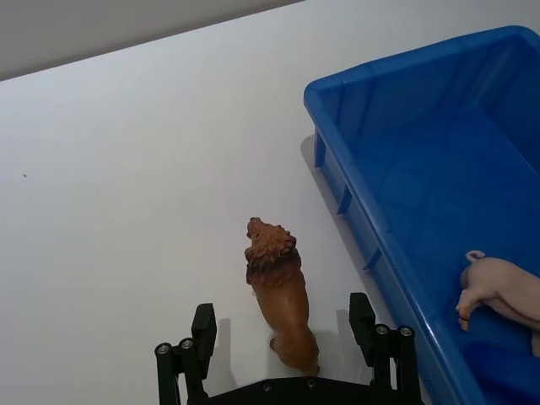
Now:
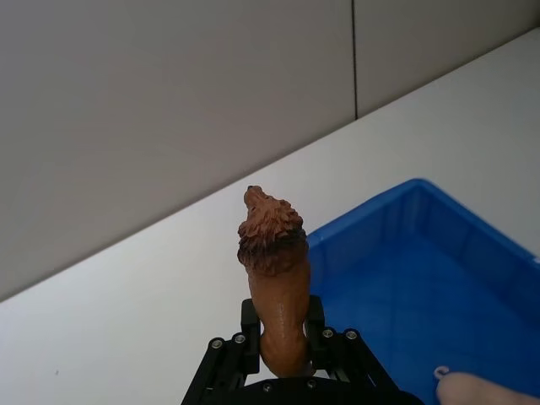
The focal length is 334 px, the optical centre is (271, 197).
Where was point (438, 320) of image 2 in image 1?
[480, 206]
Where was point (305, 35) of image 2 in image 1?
out of view
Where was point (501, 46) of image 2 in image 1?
out of view
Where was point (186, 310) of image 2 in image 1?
[181, 140]
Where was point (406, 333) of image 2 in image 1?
[439, 212]
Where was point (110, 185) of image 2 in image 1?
out of view
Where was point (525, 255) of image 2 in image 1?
out of view
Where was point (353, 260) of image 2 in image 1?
[396, 121]
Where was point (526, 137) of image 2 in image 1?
out of view
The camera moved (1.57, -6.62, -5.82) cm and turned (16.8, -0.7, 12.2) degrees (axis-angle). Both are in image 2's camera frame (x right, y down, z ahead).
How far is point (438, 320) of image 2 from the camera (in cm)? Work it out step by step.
Match in image 1: (480, 206)
Lens distortion: small
With the camera's turn undone = (480, 206) rotated by (-16.8, 0.7, -12.2) degrees = (500, 259)
Shift in x = 500 - 438 = 62 px
Pixels from centre = 500 - 271 = 229 px
Depth = (focal length · move right - pixels from centre · move ahead) / shift = (334 · 1.57 - 229 · (-5.82)) / 62 = (524.38 - (-1332.78)) / 62 = 1857.16 / 62 = 30.0 cm
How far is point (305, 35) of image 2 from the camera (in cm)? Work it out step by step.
Match in image 1: out of view, so can't triangulate
Depth by eye ≈ 41.9 cm
